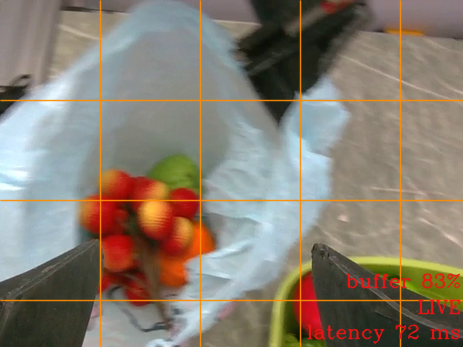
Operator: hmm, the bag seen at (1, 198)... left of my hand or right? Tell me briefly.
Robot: From what I can see, left.
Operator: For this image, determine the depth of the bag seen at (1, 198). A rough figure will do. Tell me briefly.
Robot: It's 0.24 metres away.
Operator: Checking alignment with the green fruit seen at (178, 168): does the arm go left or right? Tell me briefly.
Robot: Confirmed: left.
